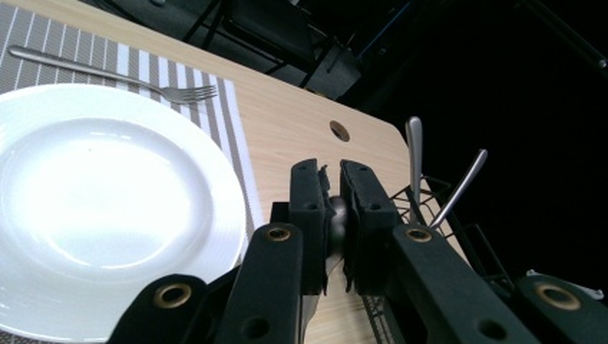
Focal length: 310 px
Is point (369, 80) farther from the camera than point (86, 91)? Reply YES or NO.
YES.
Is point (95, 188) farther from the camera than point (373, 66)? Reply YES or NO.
NO.
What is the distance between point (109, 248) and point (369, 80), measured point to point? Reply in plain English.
The actual distance between point (109, 248) and point (369, 80) is close to 167.2 cm.
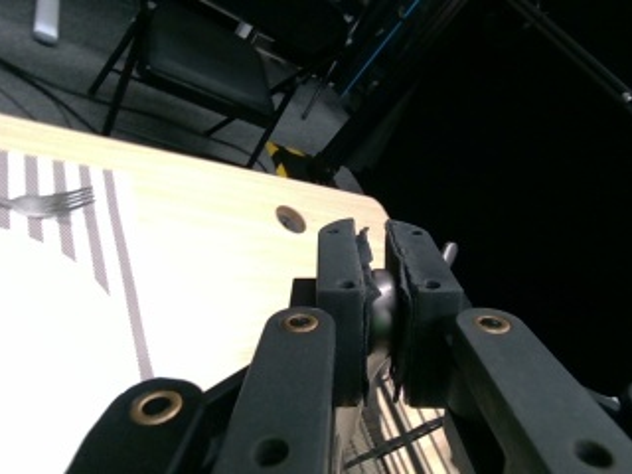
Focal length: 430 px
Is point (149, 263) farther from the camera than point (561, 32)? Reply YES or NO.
NO.
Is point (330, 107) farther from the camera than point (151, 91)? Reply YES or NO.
YES.
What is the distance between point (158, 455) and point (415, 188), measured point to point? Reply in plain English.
The actual distance between point (158, 455) and point (415, 188) is close to 165.1 cm.
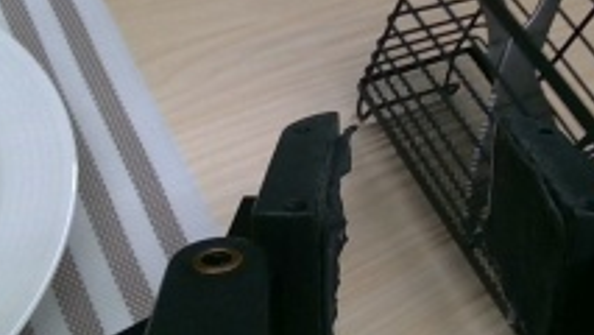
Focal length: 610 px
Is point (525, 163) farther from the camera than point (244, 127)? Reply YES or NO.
NO.
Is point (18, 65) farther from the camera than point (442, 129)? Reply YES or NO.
NO.
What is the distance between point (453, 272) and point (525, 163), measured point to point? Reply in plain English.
The actual distance between point (453, 272) and point (525, 163) is close to 21.8 cm.
